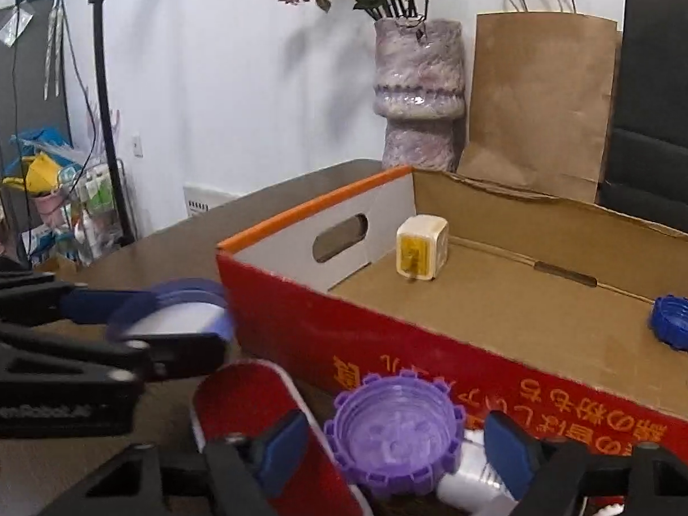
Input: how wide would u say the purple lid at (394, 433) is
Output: 5.2 cm.
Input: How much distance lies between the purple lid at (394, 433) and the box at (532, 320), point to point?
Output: 17.7 cm.
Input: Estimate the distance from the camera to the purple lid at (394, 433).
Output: 15.7 cm.
